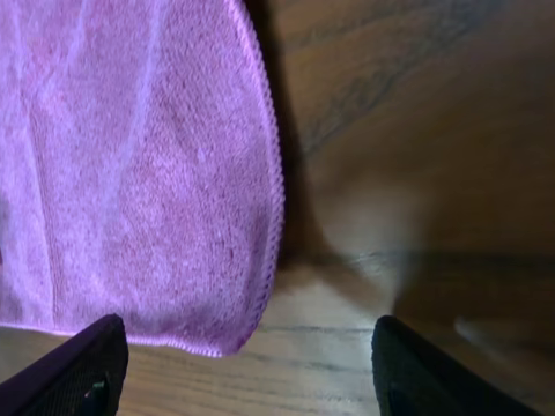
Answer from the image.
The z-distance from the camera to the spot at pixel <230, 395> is 14 cm.
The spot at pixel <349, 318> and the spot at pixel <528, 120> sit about 6 cm from each other.
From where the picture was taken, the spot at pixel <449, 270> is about 9 cm away.
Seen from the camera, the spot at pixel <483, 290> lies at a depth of 9 cm.
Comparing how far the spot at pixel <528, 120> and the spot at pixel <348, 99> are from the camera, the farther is the spot at pixel <348, 99>.
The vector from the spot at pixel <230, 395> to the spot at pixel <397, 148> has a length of 11 cm.
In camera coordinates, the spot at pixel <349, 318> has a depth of 11 cm.
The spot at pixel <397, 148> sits 10 cm from the camera.
